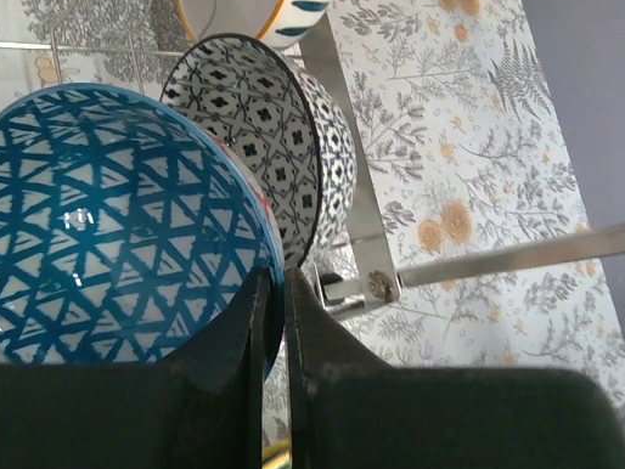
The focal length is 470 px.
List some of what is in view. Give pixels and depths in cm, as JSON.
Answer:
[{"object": "blue triangle-patterned bowl", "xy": [116, 227], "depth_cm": 17.3}, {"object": "black-and-white bowl", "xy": [274, 154], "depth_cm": 24.3}]

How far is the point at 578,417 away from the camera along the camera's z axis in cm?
3.3

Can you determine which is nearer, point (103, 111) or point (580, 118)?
point (103, 111)

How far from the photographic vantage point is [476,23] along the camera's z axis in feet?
1.692

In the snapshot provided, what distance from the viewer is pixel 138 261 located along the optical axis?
17.6 cm

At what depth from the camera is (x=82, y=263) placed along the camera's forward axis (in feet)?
0.566

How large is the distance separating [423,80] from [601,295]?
0.334 m

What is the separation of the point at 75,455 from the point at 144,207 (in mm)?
150

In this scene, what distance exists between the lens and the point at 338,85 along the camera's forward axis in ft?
0.909

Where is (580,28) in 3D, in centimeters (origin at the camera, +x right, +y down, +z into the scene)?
(33.2, -25.5, 59.0)

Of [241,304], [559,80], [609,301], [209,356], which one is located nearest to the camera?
[209,356]

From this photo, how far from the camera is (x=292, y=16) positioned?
0.216 metres

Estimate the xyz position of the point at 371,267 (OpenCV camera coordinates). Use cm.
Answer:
(3.4, 1.9, 27.8)

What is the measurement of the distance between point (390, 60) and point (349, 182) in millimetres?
281

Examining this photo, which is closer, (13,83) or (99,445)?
(99,445)

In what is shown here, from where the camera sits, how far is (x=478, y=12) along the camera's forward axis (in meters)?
0.523

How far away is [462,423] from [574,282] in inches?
22.49

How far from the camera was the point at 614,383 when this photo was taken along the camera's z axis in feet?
1.775
